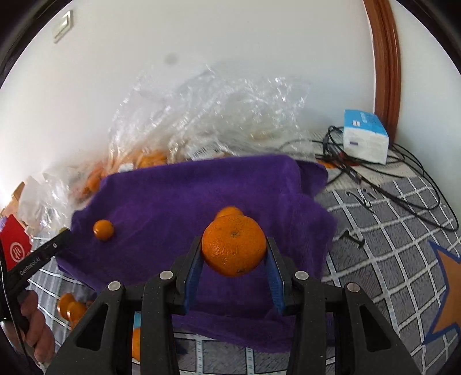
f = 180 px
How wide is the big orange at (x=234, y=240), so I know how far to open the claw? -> Approximately 4.0 centimeters
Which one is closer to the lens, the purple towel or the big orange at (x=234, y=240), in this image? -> The big orange
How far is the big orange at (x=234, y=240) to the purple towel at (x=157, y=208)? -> Approximately 18.2 centimeters
